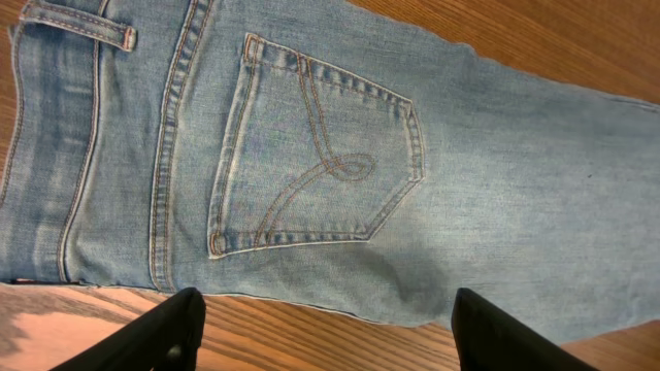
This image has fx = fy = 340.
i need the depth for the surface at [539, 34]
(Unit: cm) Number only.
26.4
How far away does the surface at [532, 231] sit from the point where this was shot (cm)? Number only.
29.4
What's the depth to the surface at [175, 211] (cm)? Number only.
23.4
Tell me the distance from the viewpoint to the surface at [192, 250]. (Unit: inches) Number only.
9.5
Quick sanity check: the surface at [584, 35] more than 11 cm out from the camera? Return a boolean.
True
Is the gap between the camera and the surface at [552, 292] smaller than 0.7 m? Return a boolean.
True
